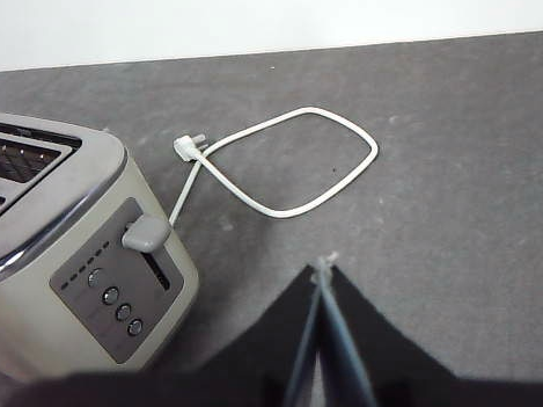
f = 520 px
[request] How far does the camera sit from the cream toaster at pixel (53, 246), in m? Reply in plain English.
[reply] Looking through the camera, the cream toaster at pixel (53, 246) is about 0.34 meters away.
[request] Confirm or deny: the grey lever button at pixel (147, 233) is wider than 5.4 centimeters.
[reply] no
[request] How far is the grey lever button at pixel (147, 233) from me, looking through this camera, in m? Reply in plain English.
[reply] The distance from the camera to the grey lever button at pixel (147, 233) is 0.38 meters.
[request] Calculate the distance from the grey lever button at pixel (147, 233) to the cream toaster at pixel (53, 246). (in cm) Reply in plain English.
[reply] The real-world distance between the grey lever button at pixel (147, 233) and the cream toaster at pixel (53, 246) is approximately 6 centimeters.
